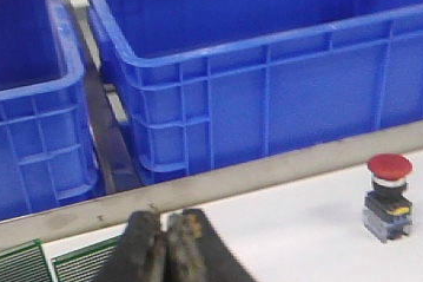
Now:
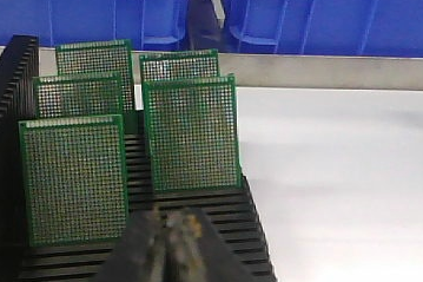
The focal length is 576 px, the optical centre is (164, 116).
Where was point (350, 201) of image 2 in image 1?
out of view
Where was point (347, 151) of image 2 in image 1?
[273, 274]
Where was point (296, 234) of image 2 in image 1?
out of view
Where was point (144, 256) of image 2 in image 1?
on the gripper
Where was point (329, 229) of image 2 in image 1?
out of view
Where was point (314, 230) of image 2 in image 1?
out of view
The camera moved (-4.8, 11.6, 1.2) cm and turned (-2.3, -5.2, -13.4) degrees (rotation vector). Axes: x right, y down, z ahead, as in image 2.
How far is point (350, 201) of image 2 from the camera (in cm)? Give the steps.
Match in image 1: out of view, so can't triangulate
Depth ≈ 44.4 cm
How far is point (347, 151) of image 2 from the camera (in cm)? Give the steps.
Match in image 1: (273, 274)
Lens distortion: small
Corrected for the turn = (273, 274) rotated by (2.3, 5.2, 13.4) degrees = (289, 279)
Shift in y = 279 - 151 = 128 px
Pixels from centre = 279 - 116 = 163 px
Depth = (focal length * move down - pixels from centre * move ahead) / shift = (576 * 11.6 - 163 * 1.2) / 128 = (6681.6 - 195.6) / 128 = 6486 / 128 = 50.7 cm
